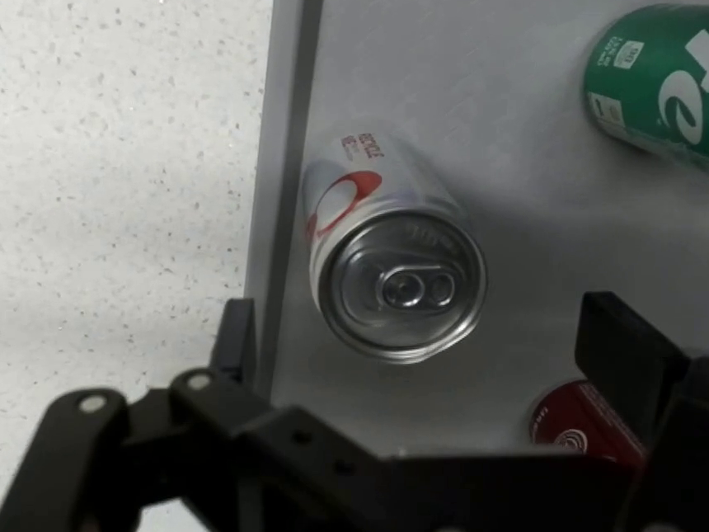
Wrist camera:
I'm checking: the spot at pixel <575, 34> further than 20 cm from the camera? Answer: Yep
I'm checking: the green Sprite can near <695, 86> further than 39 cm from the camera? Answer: Nope
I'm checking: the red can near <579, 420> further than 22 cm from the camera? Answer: Yep
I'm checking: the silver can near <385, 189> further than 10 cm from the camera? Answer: Yep
